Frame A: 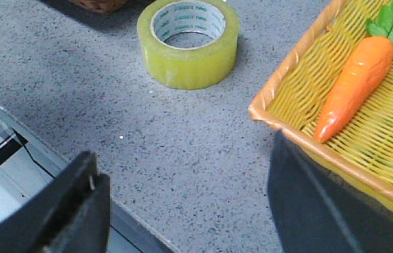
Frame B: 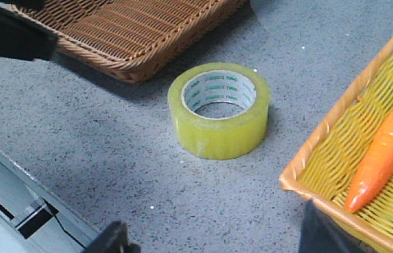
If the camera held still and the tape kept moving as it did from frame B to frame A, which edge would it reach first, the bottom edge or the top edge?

the top edge

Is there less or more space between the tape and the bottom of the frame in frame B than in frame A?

less

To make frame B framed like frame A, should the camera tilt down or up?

down

